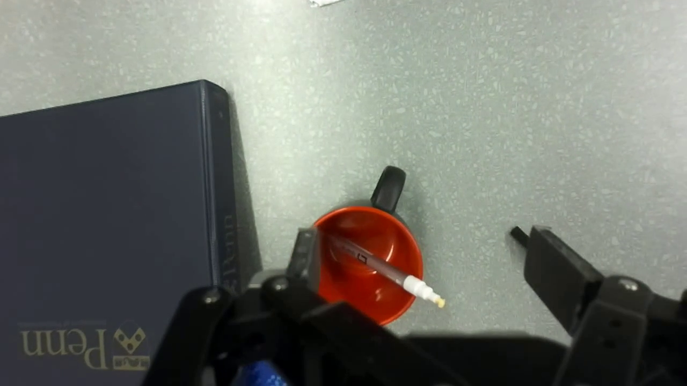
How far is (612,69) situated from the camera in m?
0.33

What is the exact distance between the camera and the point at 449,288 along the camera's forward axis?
0.36m

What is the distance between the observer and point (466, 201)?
0.35 m

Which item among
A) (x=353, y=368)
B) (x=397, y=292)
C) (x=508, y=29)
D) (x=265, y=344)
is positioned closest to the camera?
(x=353, y=368)

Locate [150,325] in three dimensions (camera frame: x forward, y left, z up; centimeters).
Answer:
(32.7, 16.2, -10.9)

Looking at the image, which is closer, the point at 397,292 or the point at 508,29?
the point at 397,292

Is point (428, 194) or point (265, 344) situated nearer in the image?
point (265, 344)

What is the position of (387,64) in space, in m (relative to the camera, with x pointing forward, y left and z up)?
(0.343, -0.037, 0.113)

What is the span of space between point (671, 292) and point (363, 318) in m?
0.39

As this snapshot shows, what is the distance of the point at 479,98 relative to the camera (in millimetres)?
340

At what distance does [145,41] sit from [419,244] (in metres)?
0.31

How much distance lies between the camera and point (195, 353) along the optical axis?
0.287ft

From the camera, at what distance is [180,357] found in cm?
8.7

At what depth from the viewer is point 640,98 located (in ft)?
1.08

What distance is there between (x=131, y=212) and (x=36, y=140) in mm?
118

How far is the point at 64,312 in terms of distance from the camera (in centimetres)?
34.5

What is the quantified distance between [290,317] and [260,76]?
0.29 metres

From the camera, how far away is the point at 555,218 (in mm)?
347

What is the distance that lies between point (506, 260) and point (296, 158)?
212 millimetres

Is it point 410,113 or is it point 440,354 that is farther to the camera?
point 410,113

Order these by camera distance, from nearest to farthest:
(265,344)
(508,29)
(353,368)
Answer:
(353,368)
(265,344)
(508,29)

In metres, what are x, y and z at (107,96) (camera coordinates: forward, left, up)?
(0.369, 0.223, 0.092)

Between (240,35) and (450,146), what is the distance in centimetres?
21.1
